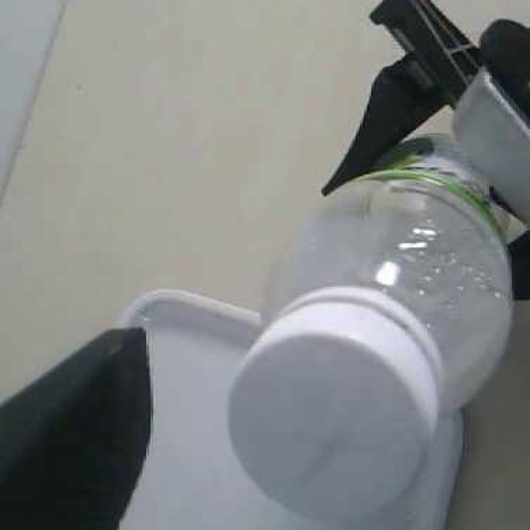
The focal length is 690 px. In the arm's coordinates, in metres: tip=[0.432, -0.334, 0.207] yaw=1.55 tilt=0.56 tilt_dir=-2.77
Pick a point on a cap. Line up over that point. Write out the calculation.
Cap: at (333, 421)
Going straight down, the gripper lands at: (373, 380)
Gap right in the picture ≈ -0.008 m
Gap up in the picture ≈ -0.007 m
Picture right, in the arm's axes = (cos(yaw), sin(yaw)) = (cos(1.55), sin(1.55)) = (0.021, 1.000)
Picture up, in the arm's axes = (-sin(yaw), cos(yaw)) = (-1.000, 0.021)
Move = gap right × picture right + gap up × picture up = -0.008 × (0.021, 1.000) + (-0.007) × (-1.000, 0.021) = (0.007, -0.008) m
Target = tip + move = (0.432, -0.334) + (0.007, -0.008) = (0.439, -0.342) m
Distance to move = √(0.007² + (-0.008)²) = 0.011 m
Already lined up (within 0.02 m)? 0.011 < 0.02, so yes
